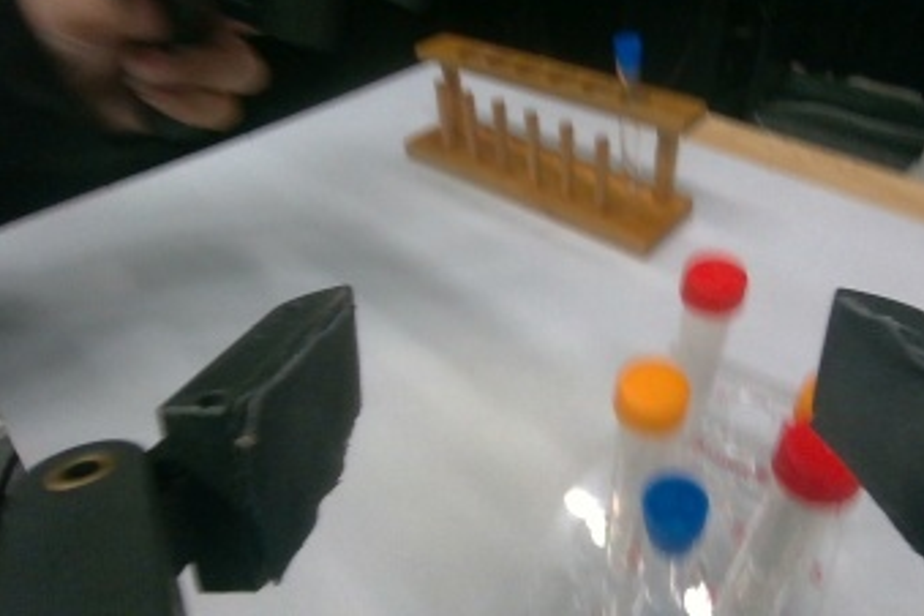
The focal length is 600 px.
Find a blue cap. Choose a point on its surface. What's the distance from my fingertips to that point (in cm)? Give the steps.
Where the fingertips would meet: pixel (574, 323), depth: about 11.2 cm
Blue cap: pixel (674, 500), depth: about 14.6 cm
Forward = object depth - fingertip depth = 14.6 - 11.2 = 3.4 cm
Right of the fingertips: about 2.7 cm
Down from the fingertips: about 4.6 cm
Total distance = sqrt(forward^2 + right^2 + down^2) = sqrt(3.4^2 + 2.7^2 + 4.6^2) = 6.3 cm
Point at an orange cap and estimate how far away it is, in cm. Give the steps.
Location: (650, 404)
Edges: (651, 358), (651, 432)
Span in the image = 432 - 358 = 74 px
True span: about 2.1 cm
Depth = focal length * true span / span in the image = 600 * 2.1 / 74 = 17.0 cm
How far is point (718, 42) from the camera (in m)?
1.575
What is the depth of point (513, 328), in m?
0.356
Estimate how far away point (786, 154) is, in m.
0.539
